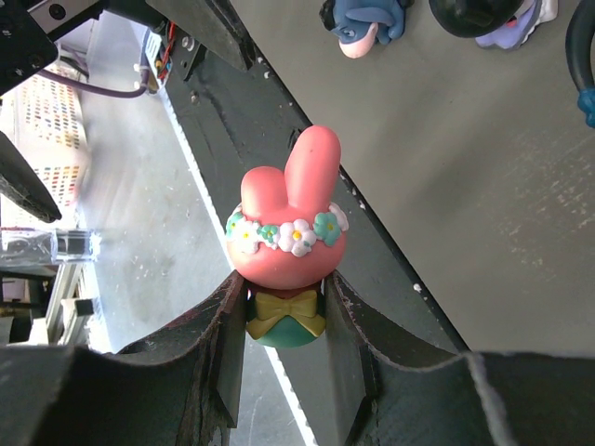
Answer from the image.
Relative to the camera, is the surface at <363, 120> farther off than the surface at <558, 87>? Answer: yep
Pick the nearer of the surface at <373, 339> and the surface at <271, 218>. Answer: the surface at <373, 339>
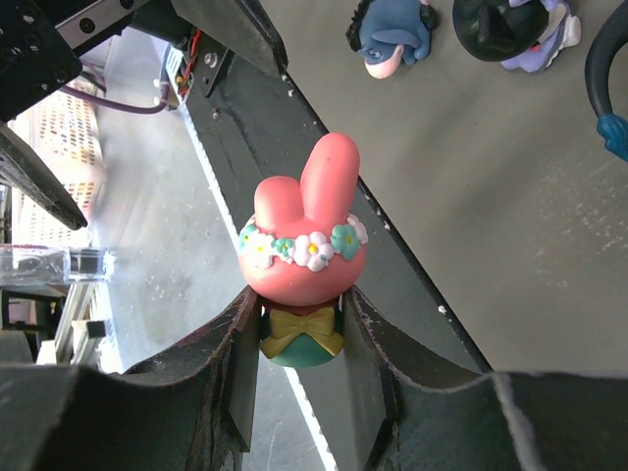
Relative to the camera, is the surface at <366, 181> farther off than the surface at <450, 289>? Answer: yep
Pick the nearer of the surface at <612, 343> and the surface at <380, 133>. Answer: the surface at <612, 343>
